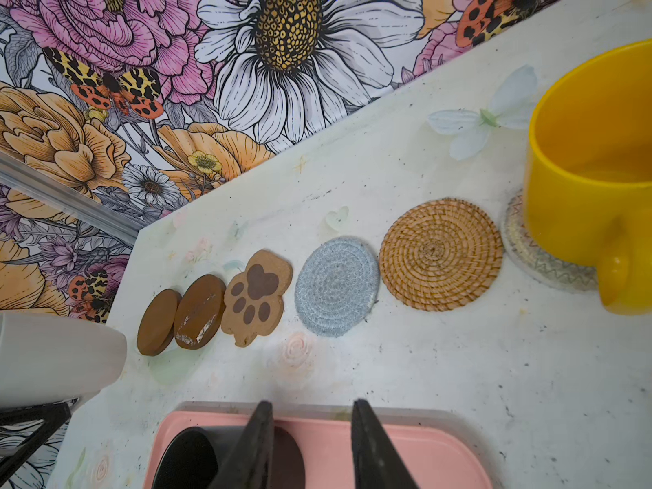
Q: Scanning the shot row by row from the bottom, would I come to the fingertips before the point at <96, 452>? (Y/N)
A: N
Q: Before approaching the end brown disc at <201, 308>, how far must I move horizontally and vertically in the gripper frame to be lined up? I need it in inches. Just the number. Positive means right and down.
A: -6.5, 6.5
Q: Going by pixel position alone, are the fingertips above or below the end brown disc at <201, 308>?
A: below
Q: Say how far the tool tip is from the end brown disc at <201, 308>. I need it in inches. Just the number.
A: 14.4
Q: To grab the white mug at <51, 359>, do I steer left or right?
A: left
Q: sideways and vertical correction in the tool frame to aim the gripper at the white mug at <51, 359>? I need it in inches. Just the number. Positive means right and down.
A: -9.1, 3.9
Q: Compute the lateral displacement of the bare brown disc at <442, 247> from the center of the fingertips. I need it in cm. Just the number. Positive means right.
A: 12.7
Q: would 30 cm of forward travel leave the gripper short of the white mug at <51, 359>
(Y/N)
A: N
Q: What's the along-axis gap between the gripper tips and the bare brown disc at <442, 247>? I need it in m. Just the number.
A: 0.172
